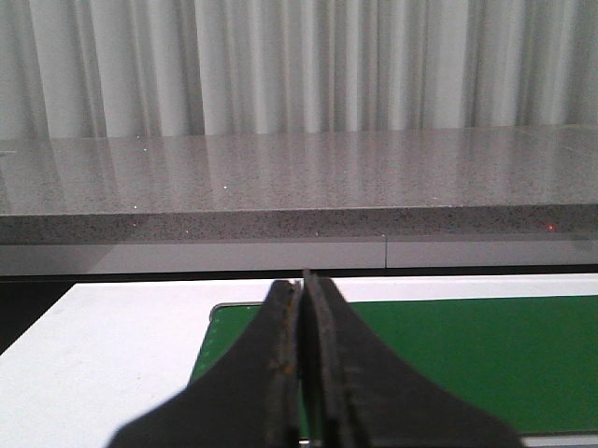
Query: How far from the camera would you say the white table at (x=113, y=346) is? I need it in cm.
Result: 48.1 cm
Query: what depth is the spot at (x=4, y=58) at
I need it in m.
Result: 1.143 m
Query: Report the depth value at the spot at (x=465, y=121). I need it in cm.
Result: 114.8 cm
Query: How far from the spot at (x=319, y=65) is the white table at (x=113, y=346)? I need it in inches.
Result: 32.8 in
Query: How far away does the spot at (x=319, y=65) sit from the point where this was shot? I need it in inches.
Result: 43.9 in
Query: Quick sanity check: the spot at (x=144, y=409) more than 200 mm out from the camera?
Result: yep
